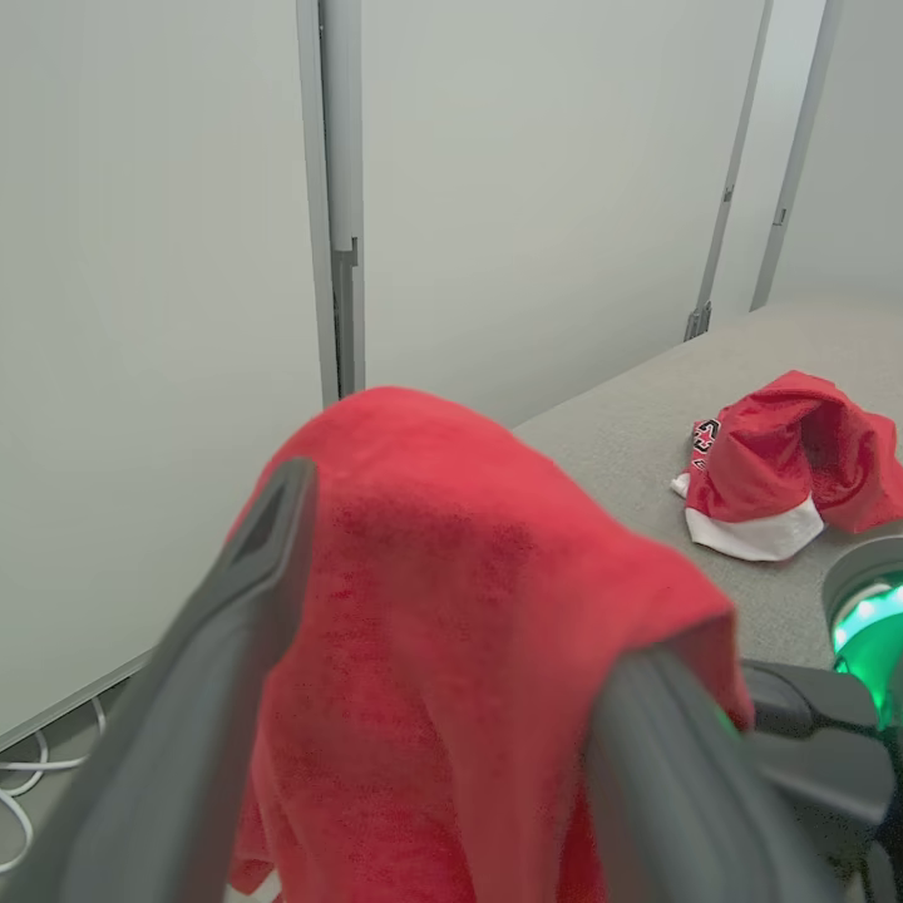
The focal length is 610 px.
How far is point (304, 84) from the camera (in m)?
0.62
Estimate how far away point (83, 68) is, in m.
0.48
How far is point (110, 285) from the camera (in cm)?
55.2
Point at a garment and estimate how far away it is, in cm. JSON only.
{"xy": [792, 472], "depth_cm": 42.4}
